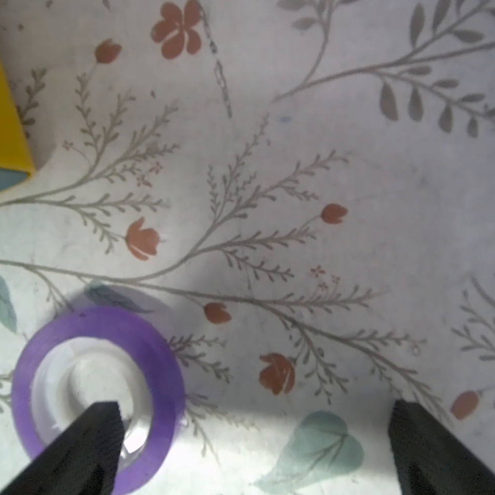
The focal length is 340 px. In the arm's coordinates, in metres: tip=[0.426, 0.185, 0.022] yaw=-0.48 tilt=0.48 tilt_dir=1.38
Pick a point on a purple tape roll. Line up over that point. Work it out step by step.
Purple tape roll: pixel (117, 326)
Spot straight below the gripper: (261, 408)
Gap right in the image ≈ -0.046 m
Gap up in the image ≈ 0.023 m
Image right, in the arm's axes = (cos(yaw), sin(yaw)) = (cos(-0.48), sin(-0.48)) = (0.887, -0.462)
Image up, in the arm's axes = (-sin(yaw), cos(yaw)) = (0.462, 0.887)
Move = gap right × image right + gap up × image up = -0.046 × (0.887, -0.462) + 0.023 × (0.462, 0.887) = (-0.030, 0.042) m
New position = tip + move = (0.426, 0.185) + (-0.030, 0.042) = (0.396, 0.227) m
Length of the move = √((-0.030)² + 0.042²) = 0.052 m
Lined up already (within 0.02 m)? 0.052 ≥ 0.02, so no
